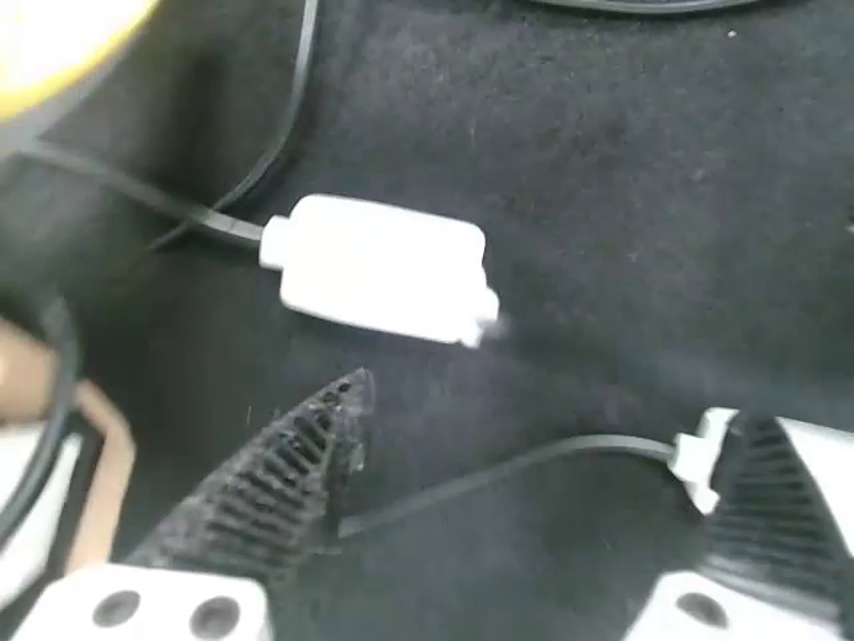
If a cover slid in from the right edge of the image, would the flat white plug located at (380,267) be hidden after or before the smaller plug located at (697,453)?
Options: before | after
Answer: after
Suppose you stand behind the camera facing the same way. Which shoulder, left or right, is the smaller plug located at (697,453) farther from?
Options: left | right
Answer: left
